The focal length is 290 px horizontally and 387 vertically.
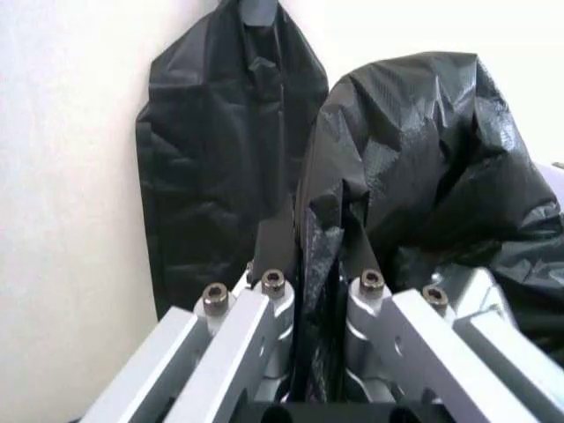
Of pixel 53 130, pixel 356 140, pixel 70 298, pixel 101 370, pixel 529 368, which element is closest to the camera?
pixel 529 368

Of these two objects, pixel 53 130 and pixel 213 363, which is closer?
pixel 213 363

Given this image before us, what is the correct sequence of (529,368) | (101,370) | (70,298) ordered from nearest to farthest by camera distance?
(529,368)
(70,298)
(101,370)

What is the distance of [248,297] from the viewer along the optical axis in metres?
0.078

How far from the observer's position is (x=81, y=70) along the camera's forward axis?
347 mm

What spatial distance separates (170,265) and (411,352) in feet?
1.339

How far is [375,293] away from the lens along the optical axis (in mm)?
84

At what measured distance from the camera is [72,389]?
0.478 meters

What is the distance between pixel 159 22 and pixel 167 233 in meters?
0.212

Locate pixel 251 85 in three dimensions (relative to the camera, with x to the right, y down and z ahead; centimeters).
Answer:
(-4.1, -13.1, 39.0)

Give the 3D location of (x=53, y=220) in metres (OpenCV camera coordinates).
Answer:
(-0.314, 0.007, 0.387)

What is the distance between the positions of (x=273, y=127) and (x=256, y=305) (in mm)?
351

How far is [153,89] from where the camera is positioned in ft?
1.218

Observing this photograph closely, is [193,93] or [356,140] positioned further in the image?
[193,93]

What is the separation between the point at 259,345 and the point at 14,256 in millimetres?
473

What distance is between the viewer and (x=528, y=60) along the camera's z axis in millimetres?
661

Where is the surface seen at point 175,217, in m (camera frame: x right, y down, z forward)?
(-0.151, 0.003, 0.406)

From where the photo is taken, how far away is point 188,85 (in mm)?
369

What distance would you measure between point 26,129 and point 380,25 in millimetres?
526

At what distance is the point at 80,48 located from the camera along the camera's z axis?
34.0 centimetres

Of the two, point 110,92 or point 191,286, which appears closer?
point 110,92

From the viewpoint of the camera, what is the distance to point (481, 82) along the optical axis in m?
0.145

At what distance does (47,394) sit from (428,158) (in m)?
0.611
